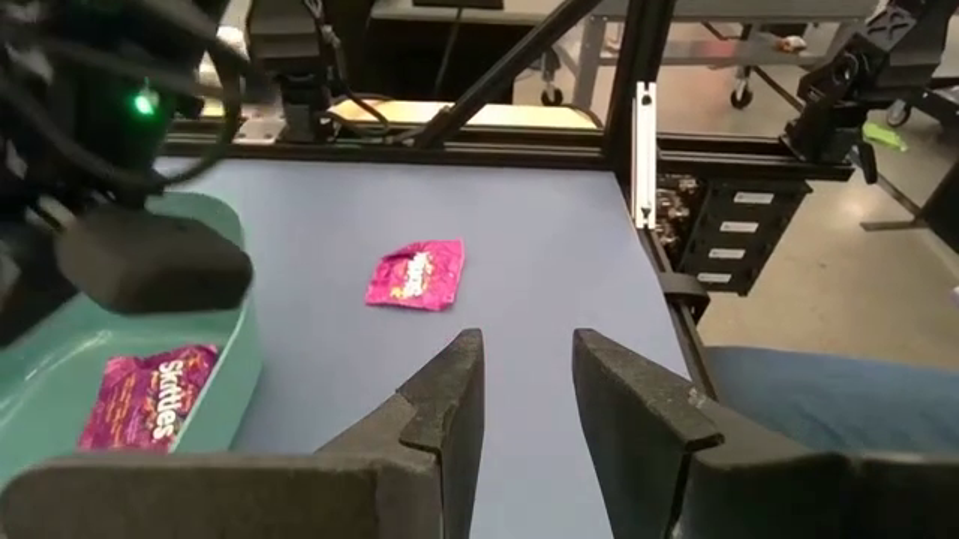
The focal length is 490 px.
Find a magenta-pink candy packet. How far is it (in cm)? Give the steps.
Pixel: (417, 271)
Endpoints: (373, 275), (460, 275)
Size in pixels = 460 - 373 = 87 px
True size: about 7.5 cm
Distance from the camera = focal length * true size / size in pixels = 490 * 7.5 / 87 = 42.2 cm
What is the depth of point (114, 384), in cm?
31.6
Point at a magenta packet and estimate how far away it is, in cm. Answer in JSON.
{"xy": [152, 387], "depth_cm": 31.5}
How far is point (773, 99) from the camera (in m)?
2.869
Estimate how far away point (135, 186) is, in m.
0.201
